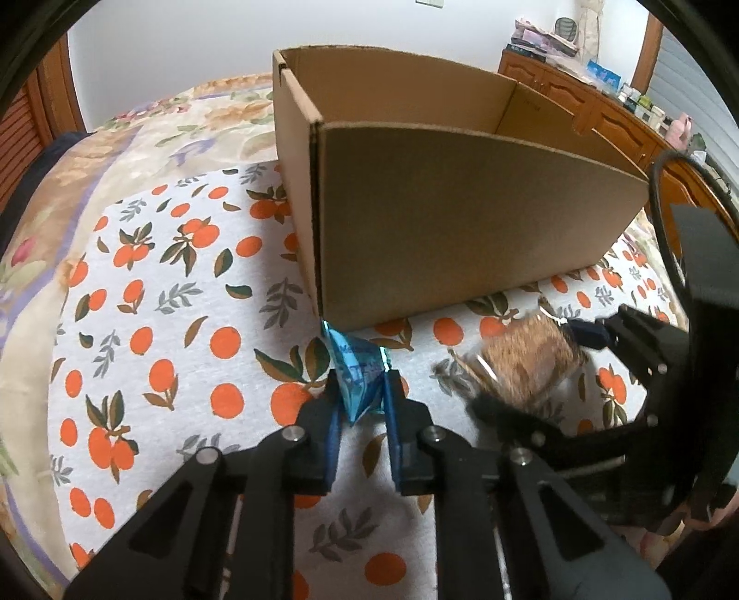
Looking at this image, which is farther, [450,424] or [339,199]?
[450,424]

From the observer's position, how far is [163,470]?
0.352ft

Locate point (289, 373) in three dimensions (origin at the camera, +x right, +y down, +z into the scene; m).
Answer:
(-0.043, 0.037, 0.152)

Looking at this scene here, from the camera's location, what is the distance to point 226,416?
133mm

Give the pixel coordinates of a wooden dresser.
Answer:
(601, 111)

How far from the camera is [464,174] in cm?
8.4

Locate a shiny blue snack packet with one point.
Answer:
(358, 369)

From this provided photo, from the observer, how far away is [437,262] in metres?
0.128

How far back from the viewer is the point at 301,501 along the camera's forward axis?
0.375 feet

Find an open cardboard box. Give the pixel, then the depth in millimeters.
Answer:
[462,240], 119 millimeters

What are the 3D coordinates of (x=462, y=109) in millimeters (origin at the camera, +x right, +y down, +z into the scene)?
(121, -250, 280)

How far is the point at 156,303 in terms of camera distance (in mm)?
163

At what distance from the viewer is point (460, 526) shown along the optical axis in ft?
0.137

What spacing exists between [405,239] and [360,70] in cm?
24.1

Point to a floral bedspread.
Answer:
(139, 134)

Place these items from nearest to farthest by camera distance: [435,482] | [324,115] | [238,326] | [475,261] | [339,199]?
[435,482]
[339,199]
[475,261]
[238,326]
[324,115]

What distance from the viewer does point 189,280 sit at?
17.6 cm

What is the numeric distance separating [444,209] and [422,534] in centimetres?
15.3

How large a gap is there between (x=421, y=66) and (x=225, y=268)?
28.8 centimetres

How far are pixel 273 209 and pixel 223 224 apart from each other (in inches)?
1.77

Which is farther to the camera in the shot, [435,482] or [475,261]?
[475,261]
